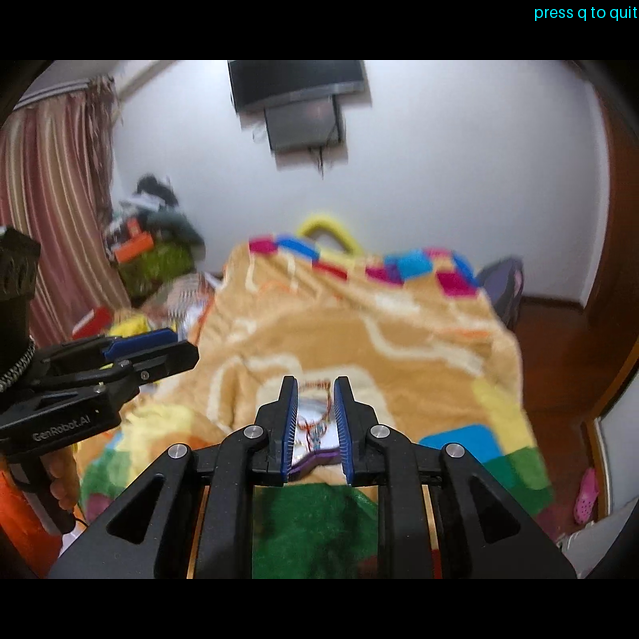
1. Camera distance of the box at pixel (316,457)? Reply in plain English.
The camera is 0.230 m from the box at pixel (316,457).
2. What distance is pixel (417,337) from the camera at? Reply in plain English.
0.390 m or so.
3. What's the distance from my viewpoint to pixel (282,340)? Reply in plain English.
It's about 0.406 m away.
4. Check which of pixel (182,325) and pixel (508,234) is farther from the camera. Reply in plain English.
Pixel (508,234) is further away.
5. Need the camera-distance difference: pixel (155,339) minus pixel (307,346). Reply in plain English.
Estimated -0.225 m.
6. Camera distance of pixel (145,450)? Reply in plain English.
That's 0.217 m.
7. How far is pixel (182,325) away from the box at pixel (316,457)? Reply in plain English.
Just about 0.680 m.
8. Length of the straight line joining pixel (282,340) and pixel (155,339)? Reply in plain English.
0.259 m or so.
